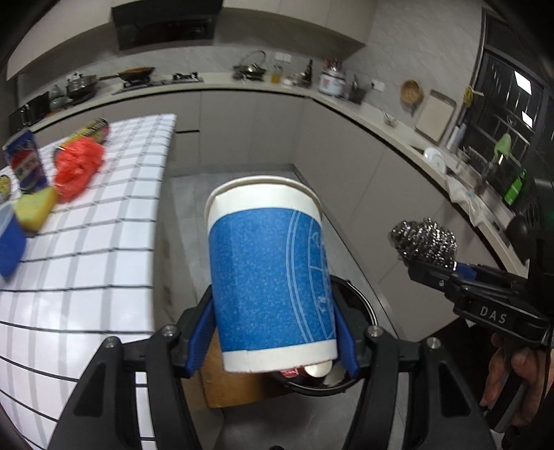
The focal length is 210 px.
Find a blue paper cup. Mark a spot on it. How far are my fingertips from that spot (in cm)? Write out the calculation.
Where the fingertips would meet: at (270, 291), depth ≈ 13.1 cm
Blue paper cup: at (268, 261), depth ≈ 8.5 cm
Ahead = object depth - fingertip depth = 8.5 - 13.1 = -4.6 cm
Right of the fingertips ≈ -0.1 cm
Down from the fingertips ≈ -2.5 cm
Total distance = √(ahead² + right² + down²) = √((-4.6)² + (-0.1)² + (-2.5)²) = 5.2 cm
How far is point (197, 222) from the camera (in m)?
1.370
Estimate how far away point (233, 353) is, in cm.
7.7
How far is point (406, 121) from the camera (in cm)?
120.8
